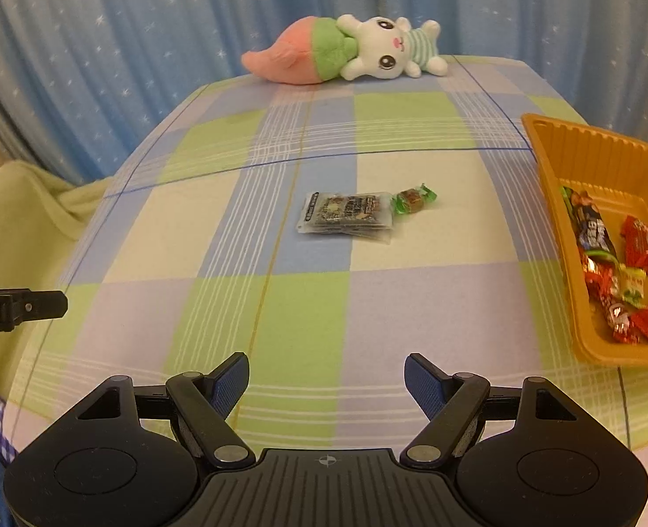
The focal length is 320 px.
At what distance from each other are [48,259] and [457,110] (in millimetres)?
1371

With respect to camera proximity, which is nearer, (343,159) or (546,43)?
(343,159)

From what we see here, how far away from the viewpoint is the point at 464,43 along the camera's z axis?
1.974ft

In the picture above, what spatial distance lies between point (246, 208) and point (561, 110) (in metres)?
0.508

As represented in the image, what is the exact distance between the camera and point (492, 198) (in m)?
0.297

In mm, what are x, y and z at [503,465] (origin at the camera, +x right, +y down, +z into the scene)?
(34, 37, 47)

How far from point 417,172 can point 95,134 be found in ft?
3.755

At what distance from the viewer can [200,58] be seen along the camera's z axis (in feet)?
2.327

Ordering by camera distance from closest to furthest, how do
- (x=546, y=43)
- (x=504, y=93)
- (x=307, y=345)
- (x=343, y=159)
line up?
(x=307, y=345), (x=343, y=159), (x=504, y=93), (x=546, y=43)

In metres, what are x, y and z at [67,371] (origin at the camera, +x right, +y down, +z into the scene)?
(-0.277, 0.111, 0.262)

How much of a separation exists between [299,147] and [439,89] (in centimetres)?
26.5

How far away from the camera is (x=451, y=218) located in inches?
11.42

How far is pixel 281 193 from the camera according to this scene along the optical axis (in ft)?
1.174

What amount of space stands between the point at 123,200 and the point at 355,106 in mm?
384

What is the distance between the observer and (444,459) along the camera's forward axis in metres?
0.053

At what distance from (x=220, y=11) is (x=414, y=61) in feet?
1.638

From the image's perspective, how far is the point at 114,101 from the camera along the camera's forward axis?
2.606ft

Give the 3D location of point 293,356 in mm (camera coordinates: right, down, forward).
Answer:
(-23, 68, 235)

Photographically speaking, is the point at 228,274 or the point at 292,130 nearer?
the point at 228,274

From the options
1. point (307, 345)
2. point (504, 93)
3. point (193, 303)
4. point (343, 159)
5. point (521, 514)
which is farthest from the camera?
point (504, 93)

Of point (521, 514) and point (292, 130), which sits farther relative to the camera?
point (292, 130)

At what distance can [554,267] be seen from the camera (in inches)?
9.22

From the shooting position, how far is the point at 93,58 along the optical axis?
0.658 metres
